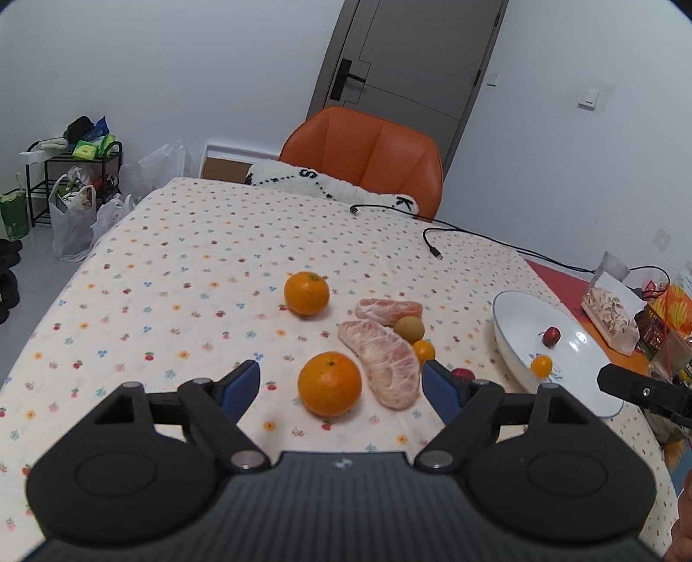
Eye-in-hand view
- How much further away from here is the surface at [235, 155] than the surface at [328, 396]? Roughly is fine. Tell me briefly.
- 134 cm behind.
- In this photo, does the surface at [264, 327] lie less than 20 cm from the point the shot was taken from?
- No.
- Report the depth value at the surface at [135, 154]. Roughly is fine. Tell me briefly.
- 139 cm.
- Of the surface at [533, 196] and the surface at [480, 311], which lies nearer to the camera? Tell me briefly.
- Looks like the surface at [480, 311].
